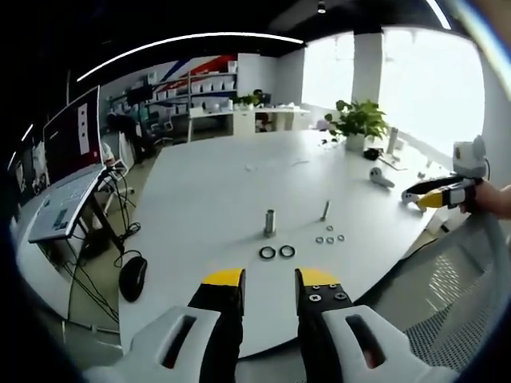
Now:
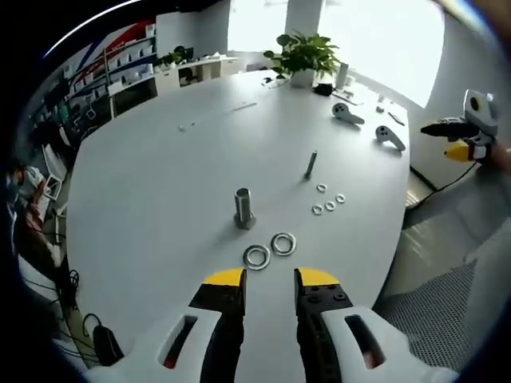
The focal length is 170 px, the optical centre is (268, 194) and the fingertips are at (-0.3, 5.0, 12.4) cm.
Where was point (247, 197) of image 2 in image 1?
[272, 215]
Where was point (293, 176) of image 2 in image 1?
[313, 216]
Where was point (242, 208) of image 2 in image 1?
[268, 222]
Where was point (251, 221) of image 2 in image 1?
[272, 233]
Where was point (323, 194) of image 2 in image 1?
[329, 231]
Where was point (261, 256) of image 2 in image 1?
[271, 253]
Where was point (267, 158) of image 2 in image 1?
[300, 201]
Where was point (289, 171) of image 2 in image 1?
[312, 213]
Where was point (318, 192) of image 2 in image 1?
[326, 230]
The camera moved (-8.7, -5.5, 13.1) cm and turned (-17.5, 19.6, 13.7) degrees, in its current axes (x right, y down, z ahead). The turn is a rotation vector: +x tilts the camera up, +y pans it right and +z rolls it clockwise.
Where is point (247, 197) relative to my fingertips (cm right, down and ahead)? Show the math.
In image 1: (272, 215)
Lens distortion: small
Without the rotation = (272, 215) rotated by (17.5, -19.6, -13.7) degrees = (211, 168)
Parallax in x = 211 − 247 = -36 px
Pixels from centre = 211 − 268 = -57 px
Depth = (focal length × move right − pixels from centre × move ahead) ÷ parallax = (170 × (-8.7) − (-57) × 13.1) ÷ (-36) = (-1479 − (-746.7)) ÷ (-36) = -732.3 ÷ (-36) = 20.3 cm
Right of the camera = (x − centre x) × depth ÷ focal length = (247 − 268) × 20.3 ÷ 170 = -2.5 cm
Down from the camera = (y − centre y) × depth ÷ focal length = (197 − 194) × 20.3 ÷ 170 = 0.4 cm
Offset = (right, down, depth) − fingertips = (-2.5, 0.4, 20.3) − (-0.3, 5.0, 12.4) = (-2.2, -4.6, 7.9) cm
Is that point where the fingertips would close? no
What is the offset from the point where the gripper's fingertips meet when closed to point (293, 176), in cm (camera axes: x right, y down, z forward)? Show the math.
In image 1: (313, 216)
Lens distortion: small
Without the rotation = (313, 216) rotated by (17.5, -19.6, -13.7) degrees = (252, 160)
Parallax in x = 252 − 293 = -41 px
Pixels from centre = 252 − 268 = -16 px
Depth = (focal length × move right − pixels from centre × move ahead) ÷ parallax = (170 × (-8.7) − (-16) × 13.1) ÷ (-41) = (-1479 − (-209.6)) ÷ (-41) = -1269.4 ÷ (-41) = 31.0 cm
Right of the camera = (x − centre x) × depth ÷ focal length = (293 − 268) × 31.0 ÷ 170 = 4.6 cm
Down from the camera = (y − centre y) × depth ÷ focal length = (176 − 194) × 31.0 ÷ 170 = -3.3 cm
Offset = (right, down, depth) − fingertips = (4.6, -3.3, 31.0) − (-0.3, 5.0, 12.4) = (4.9, -8.3, 18.6) cm
Is that point where the fingertips would close? no
